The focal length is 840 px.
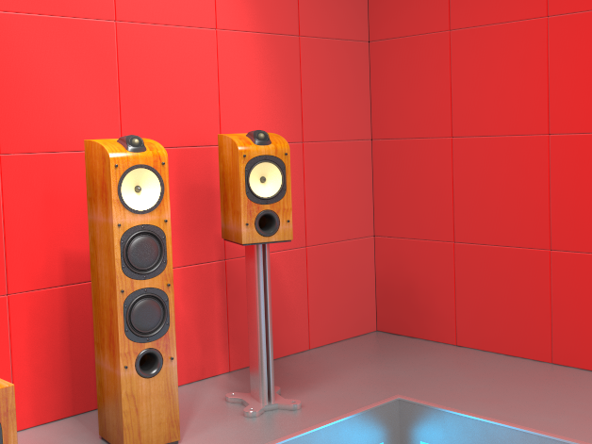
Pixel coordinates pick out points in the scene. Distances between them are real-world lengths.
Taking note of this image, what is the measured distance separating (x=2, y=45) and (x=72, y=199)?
0.61 metres

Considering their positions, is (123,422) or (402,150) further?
(402,150)

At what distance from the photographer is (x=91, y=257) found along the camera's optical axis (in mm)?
2858

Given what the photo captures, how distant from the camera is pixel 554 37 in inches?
139

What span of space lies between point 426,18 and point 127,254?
6.70 feet

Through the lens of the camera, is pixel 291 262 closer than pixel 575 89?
No

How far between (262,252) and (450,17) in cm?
156

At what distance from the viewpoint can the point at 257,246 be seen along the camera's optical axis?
123 inches

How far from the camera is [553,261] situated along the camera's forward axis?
3632mm

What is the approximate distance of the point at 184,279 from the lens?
3.51 metres

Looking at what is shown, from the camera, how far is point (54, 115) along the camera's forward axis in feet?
10.0

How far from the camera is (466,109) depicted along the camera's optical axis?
12.7ft

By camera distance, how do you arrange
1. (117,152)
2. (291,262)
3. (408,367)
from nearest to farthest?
(117,152) → (408,367) → (291,262)

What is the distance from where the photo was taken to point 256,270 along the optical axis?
314cm

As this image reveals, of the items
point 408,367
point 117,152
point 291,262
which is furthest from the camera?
point 291,262

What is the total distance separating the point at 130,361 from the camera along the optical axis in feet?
8.98

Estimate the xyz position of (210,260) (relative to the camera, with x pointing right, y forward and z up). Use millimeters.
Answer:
(-368, 3606, -166)

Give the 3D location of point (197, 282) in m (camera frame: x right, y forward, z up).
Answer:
(-0.42, 3.56, -0.26)

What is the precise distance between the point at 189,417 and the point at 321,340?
1.12 meters

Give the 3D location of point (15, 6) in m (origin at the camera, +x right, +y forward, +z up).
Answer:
(-1.00, 2.93, 0.77)

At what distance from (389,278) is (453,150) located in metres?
0.77

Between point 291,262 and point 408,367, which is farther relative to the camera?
point 291,262

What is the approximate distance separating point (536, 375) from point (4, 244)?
2189 mm
